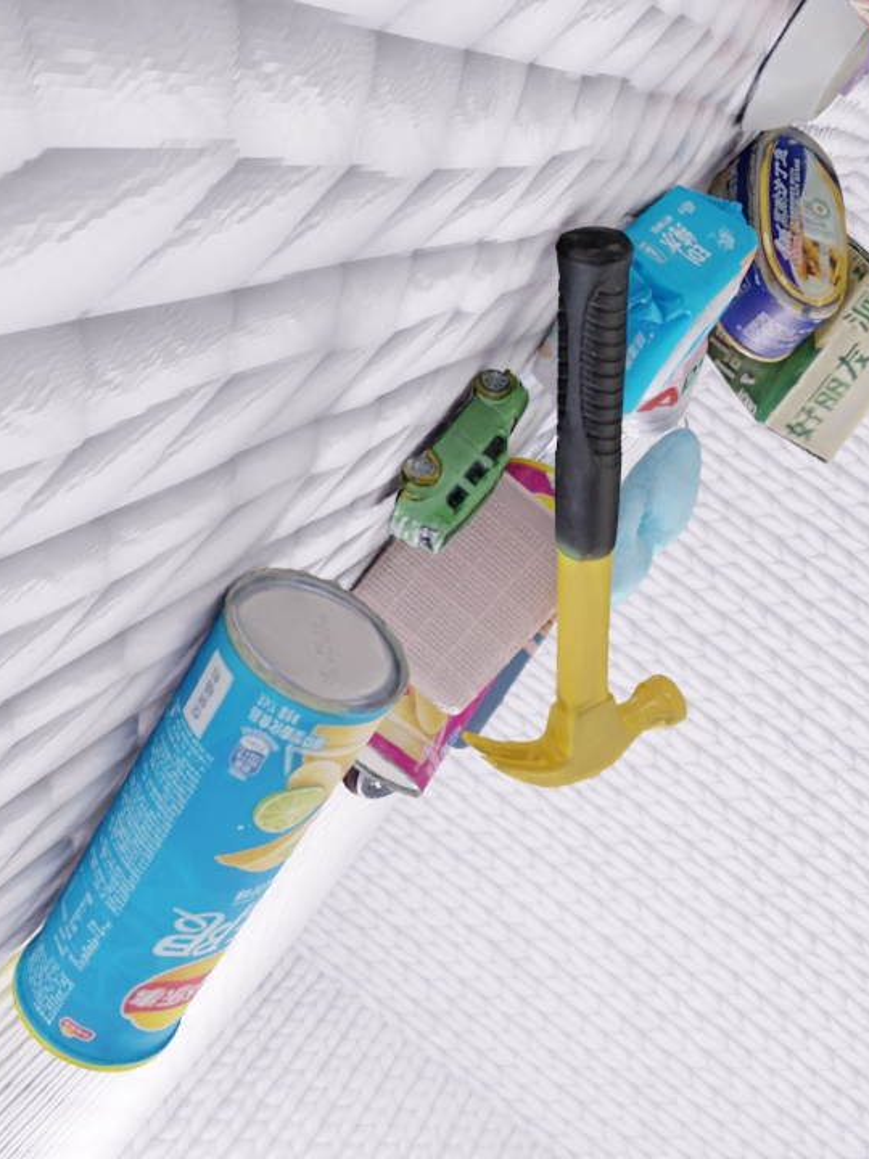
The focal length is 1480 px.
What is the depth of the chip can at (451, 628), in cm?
89.8
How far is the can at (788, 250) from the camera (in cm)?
87.6
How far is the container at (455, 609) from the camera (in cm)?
76.3
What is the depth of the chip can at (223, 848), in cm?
55.2
